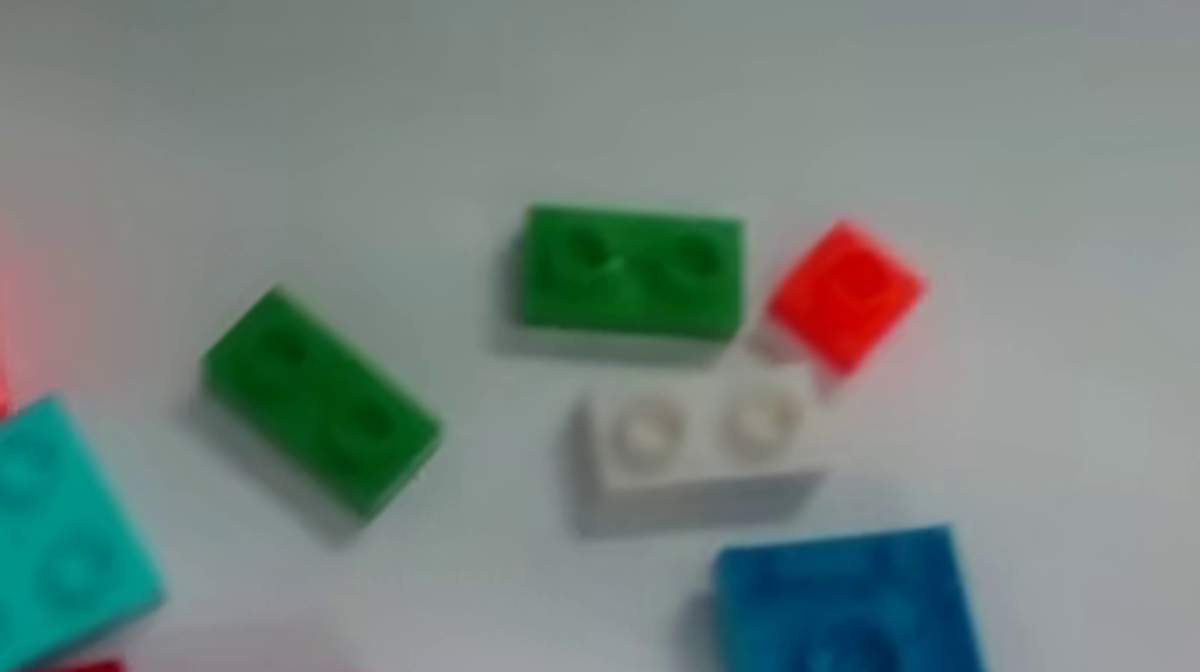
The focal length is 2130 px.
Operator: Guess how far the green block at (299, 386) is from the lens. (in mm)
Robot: 288 millimetres
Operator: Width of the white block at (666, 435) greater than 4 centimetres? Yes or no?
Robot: No
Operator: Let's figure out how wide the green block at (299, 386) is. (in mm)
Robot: 17 millimetres
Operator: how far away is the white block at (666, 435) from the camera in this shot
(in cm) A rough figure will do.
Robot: 29 centimetres
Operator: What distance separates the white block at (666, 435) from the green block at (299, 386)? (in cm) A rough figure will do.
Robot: 5 centimetres
